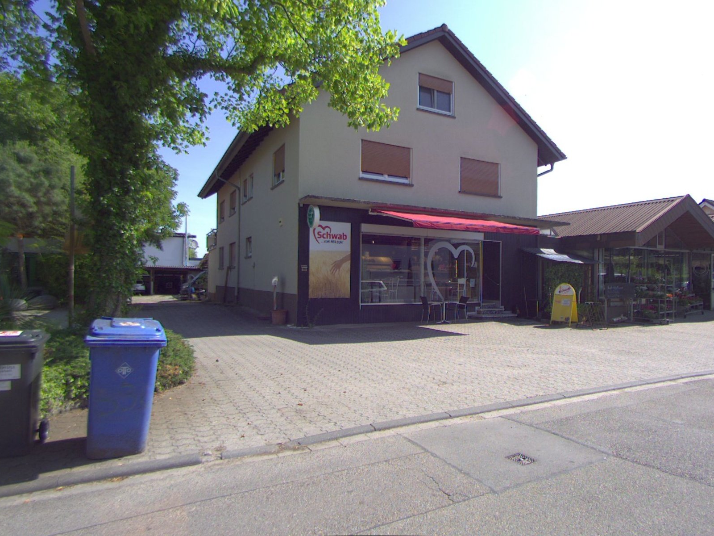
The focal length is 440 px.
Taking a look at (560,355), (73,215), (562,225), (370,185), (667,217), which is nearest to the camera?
(73,215)

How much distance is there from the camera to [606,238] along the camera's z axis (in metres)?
16.1

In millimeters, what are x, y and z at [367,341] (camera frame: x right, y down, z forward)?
(251, 1644, 10249)

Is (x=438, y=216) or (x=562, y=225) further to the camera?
(x=562, y=225)

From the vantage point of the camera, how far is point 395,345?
9626 mm

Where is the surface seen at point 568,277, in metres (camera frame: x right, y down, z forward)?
(7.88, 0.35, 16.06)

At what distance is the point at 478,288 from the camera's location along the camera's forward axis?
57.0ft

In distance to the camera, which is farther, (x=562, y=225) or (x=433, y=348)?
(x=562, y=225)

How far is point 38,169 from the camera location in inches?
642

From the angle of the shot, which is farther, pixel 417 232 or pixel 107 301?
pixel 417 232

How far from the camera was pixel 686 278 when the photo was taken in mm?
23189

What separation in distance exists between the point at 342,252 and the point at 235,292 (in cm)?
930

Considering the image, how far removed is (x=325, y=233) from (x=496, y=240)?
7.01 m

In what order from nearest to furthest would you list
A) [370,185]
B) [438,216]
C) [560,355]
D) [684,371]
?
[684,371] < [560,355] < [438,216] < [370,185]

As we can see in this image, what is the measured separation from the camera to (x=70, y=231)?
24.6 feet

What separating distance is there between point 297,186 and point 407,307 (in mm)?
5274

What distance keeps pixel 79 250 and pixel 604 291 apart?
15325 millimetres

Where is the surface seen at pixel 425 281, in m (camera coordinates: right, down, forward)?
(2.85, 0.52, 18.03)

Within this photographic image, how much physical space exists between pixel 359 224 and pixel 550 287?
24.3 ft

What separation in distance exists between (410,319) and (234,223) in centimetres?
1150

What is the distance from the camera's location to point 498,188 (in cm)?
1668

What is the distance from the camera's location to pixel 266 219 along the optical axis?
53.6 feet

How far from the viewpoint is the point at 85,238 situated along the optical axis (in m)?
6.61
